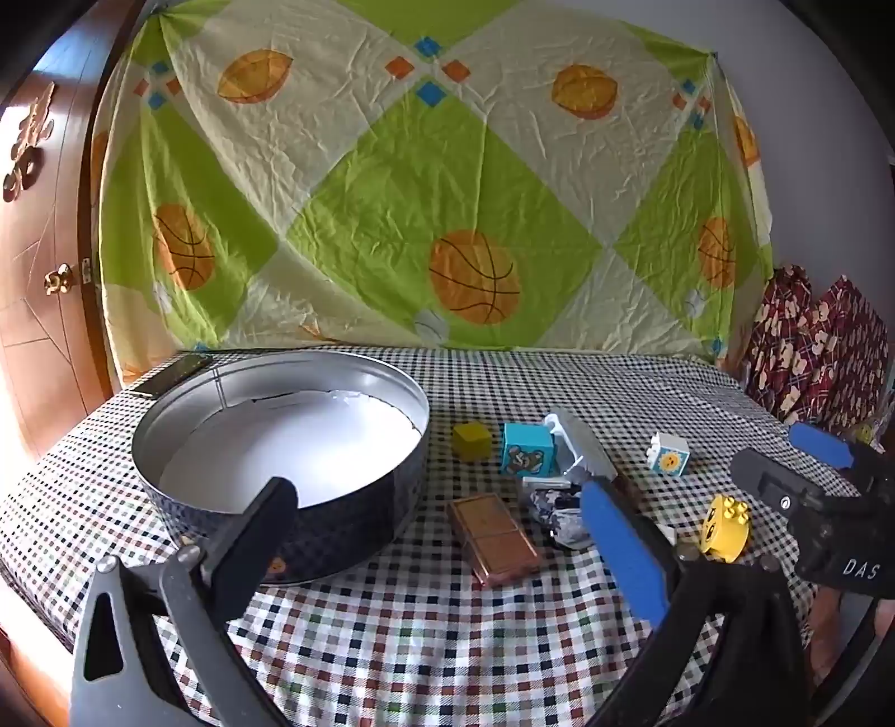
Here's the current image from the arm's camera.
how wide would u say the small yellow cube at <470, 440> is
Give it in millimeters. Use a full sentence.
The small yellow cube at <470, 440> measures 37 mm across.
From the camera, how far is the box at <526, 445> in millimeters? Use a full sentence.
From the viewpoint of this photo, the box at <526, 445> is 251 mm away.
I need the actual distance from the small yellow cube at <470, 440> to the box at <526, 445>, not the on-screen one. Give it in millimeters. Use a full sentence.
The direct distance between the small yellow cube at <470, 440> and the box at <526, 445> works out to 71 mm.
